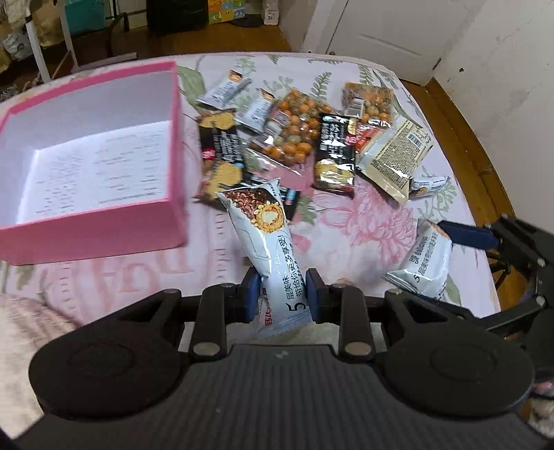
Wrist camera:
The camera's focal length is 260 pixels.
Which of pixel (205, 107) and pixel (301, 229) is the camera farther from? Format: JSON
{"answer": "pixel (205, 107)"}
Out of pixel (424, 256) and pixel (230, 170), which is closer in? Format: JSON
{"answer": "pixel (424, 256)"}
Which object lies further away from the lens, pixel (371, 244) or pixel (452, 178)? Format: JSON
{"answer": "pixel (452, 178)"}
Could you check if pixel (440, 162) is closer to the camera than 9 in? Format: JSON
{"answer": false}
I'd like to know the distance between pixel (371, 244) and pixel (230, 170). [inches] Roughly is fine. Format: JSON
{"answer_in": 8}
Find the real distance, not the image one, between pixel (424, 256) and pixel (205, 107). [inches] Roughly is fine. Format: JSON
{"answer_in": 15}
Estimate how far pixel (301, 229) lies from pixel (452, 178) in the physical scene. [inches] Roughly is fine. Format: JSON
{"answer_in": 14}
